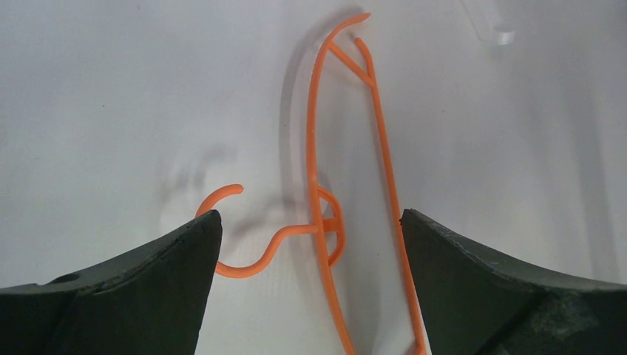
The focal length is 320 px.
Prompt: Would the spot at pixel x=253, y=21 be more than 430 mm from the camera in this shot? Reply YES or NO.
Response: NO.

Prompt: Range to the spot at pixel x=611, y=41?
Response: Around 579 mm.

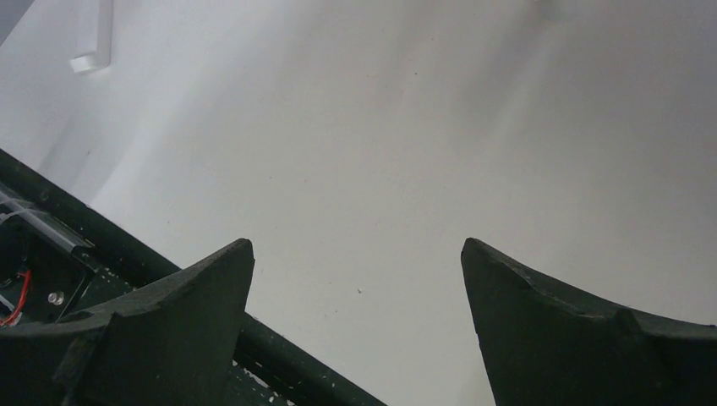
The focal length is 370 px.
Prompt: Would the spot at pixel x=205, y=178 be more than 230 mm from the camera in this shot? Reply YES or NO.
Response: YES.

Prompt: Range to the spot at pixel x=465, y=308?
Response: Around 306 mm.

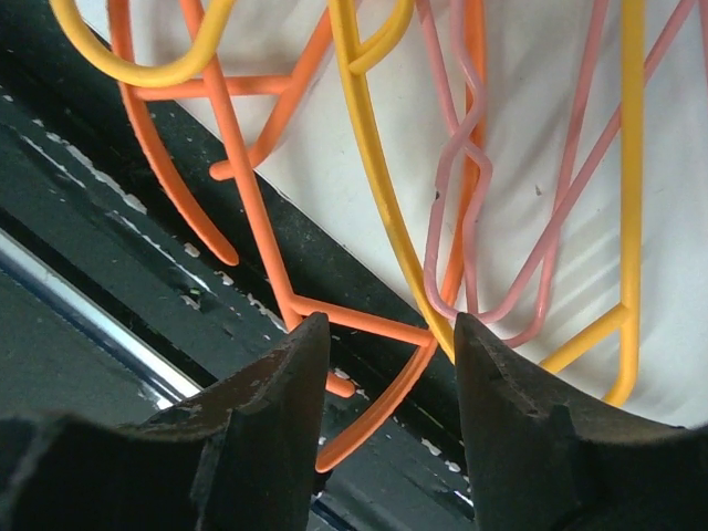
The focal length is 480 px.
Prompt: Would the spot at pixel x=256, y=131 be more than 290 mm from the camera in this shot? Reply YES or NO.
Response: NO.

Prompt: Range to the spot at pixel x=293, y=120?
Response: Around 188 mm.

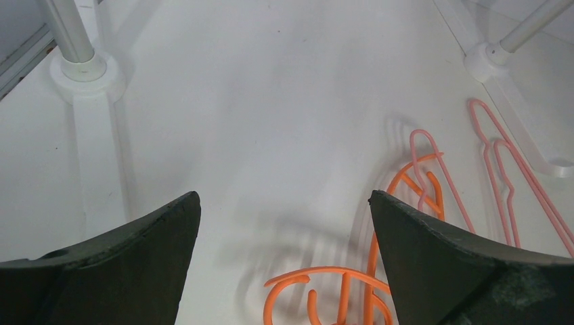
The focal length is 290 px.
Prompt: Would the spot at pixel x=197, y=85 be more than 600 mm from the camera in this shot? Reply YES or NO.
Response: NO.

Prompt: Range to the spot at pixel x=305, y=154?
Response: Around 314 mm.

